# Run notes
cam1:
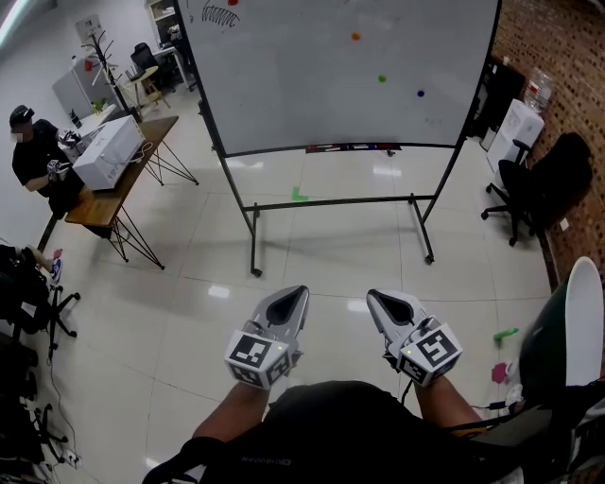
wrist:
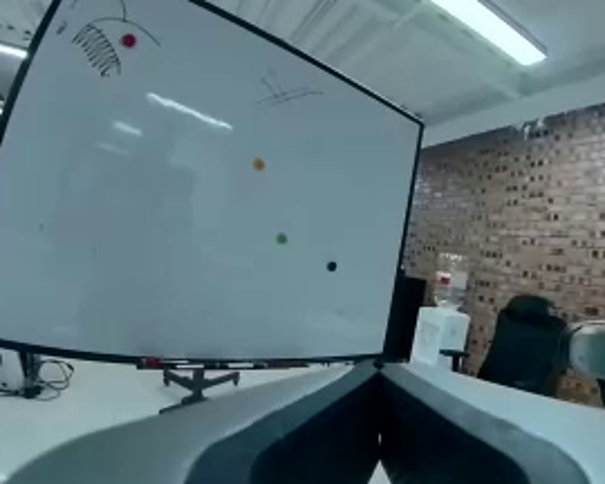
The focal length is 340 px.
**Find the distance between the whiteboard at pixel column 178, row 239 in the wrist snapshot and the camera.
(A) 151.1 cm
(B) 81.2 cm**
B

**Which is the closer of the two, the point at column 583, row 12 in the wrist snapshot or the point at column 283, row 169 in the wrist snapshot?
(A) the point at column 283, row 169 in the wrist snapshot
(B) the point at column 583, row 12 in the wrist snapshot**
A

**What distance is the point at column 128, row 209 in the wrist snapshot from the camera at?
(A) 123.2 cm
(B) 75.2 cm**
B

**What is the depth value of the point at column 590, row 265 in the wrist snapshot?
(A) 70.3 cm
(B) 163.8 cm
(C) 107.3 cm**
B

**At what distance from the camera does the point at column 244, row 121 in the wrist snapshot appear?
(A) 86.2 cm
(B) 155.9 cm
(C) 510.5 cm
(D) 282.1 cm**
A

